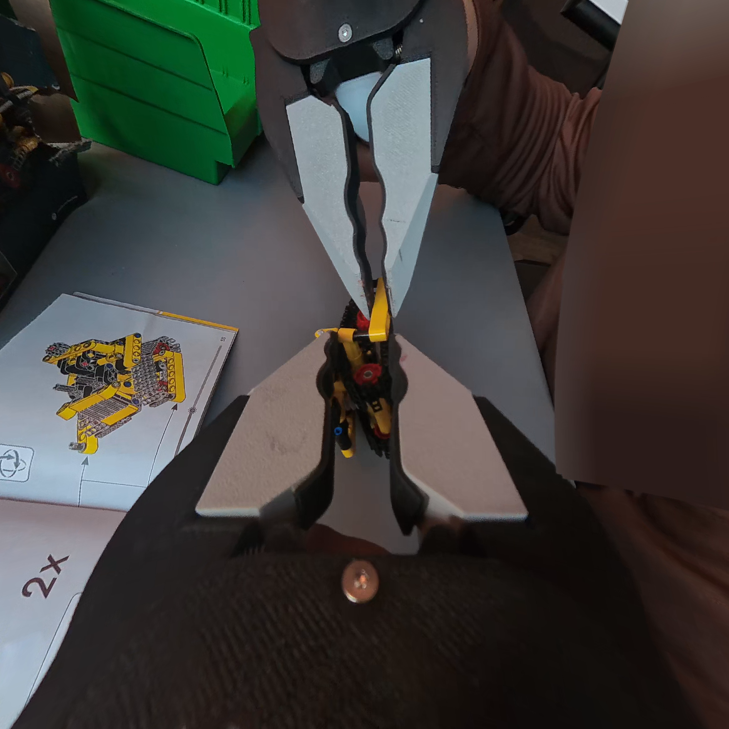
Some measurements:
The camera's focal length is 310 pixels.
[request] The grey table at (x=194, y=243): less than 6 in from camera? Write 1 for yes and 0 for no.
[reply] 0
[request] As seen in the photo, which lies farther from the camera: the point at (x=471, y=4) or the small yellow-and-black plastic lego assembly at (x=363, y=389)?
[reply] the point at (x=471, y=4)
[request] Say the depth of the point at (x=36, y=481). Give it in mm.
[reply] 143 mm
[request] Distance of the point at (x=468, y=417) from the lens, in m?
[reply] 0.087 m
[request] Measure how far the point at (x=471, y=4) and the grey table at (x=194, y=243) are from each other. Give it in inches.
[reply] 9.7 in
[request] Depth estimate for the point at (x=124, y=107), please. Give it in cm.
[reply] 22.7 cm
